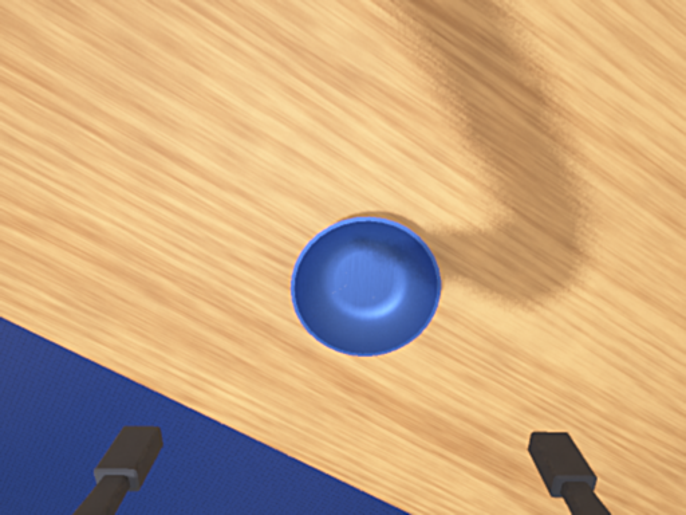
What distance is the bowl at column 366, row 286 from the robot's fingertips (meters)? Digits only.
0.255
Suppose you drive the end effector forward by 0.1 m. Would you still come up short of point column 229, row 419? Answer yes or no.
Yes
How far left or right should I steer the arm to line up with point column 545, row 98 (meters)?
0.151 to the right
Say whether point column 235, row 71 is left of the gripper. Answer yes or no.
Yes
